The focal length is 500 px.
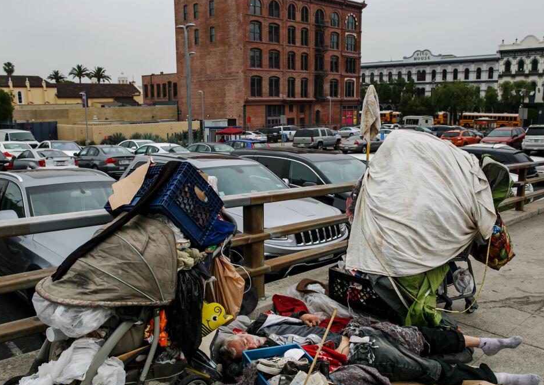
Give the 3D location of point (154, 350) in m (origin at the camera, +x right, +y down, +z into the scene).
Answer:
(-0.71, 0.96, 3.04)

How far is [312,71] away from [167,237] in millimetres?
73505

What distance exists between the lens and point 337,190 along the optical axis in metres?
6.20

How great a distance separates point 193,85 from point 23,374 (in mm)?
71559

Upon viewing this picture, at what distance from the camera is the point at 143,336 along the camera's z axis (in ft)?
10.0

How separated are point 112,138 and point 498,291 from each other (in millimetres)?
46105

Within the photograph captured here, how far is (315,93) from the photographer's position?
7562 cm

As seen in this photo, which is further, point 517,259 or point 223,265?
point 517,259

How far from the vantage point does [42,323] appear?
3477mm

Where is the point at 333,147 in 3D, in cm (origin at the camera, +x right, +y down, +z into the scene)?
(598, -437, 4875)

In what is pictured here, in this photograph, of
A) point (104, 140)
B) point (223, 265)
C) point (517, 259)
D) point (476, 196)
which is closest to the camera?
point (223, 265)

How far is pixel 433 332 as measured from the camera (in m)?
4.08

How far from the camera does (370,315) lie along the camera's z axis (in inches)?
182

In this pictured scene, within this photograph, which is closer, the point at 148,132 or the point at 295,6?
the point at 148,132

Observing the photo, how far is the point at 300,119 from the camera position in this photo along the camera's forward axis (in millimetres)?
74028

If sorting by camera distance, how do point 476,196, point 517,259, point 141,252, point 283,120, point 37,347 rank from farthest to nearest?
point 283,120 → point 517,259 → point 37,347 → point 476,196 → point 141,252

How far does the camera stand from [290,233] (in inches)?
213

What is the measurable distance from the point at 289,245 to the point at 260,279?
67.6 inches

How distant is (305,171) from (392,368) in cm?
629

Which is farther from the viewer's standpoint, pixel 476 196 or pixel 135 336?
pixel 476 196

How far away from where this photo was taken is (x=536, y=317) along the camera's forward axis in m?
5.15

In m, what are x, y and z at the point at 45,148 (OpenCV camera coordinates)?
(-13.19, -2.58, 29.64)

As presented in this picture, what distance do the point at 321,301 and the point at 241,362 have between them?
140cm
